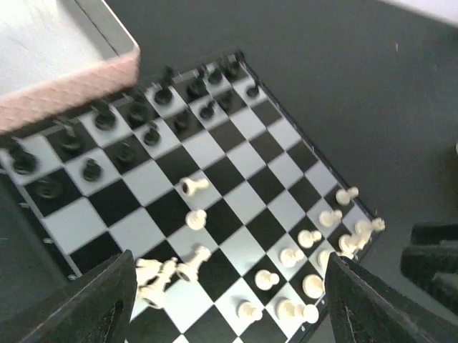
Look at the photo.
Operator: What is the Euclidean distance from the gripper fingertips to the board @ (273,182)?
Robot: 7.7 inches.
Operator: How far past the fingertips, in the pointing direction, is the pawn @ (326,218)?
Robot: 6.6 inches.
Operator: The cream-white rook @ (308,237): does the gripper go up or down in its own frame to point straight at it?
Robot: Down.
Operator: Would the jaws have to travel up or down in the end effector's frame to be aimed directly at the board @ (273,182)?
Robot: Down.
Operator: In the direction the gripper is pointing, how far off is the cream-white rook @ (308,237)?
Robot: 5.6 inches.
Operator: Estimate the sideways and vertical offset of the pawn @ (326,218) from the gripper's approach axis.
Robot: Right 3.8 inches, down 3.7 inches.
